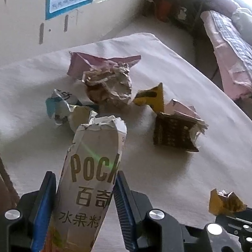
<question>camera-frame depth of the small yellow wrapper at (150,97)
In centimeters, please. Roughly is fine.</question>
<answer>31 cm</answer>
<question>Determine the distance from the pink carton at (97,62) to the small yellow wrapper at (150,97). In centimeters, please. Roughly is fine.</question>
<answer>11 cm</answer>
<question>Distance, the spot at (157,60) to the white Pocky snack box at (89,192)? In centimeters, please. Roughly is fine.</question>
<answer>45 cm</answer>
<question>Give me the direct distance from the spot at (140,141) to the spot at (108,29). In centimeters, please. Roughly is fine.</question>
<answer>125 cm</answer>
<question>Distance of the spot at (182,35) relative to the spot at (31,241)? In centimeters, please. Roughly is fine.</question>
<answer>239 cm</answer>
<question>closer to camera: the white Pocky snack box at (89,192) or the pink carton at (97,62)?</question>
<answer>the white Pocky snack box</answer>
